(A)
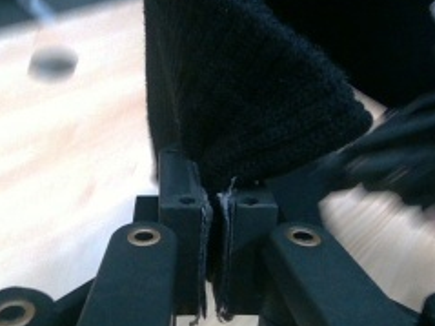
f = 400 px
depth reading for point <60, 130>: 13.4 inches
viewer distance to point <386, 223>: 13.6 inches
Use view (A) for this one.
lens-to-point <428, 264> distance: 12.8 inches
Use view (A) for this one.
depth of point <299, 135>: 3.4 inches
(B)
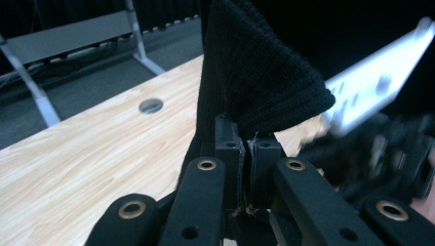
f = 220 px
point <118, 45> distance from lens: 86.5 inches
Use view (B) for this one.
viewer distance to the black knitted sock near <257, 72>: 3.6 inches
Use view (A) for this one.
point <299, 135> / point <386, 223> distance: 11.5 inches
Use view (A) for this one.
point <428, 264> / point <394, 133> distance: 6.0 inches
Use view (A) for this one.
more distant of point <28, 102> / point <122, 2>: Point <122, 2>
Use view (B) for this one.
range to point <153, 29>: 89.8 inches
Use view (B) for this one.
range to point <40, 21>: 57.9 inches
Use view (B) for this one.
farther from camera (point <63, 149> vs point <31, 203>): Point <63, 149>
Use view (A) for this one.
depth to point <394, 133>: 8.8 inches
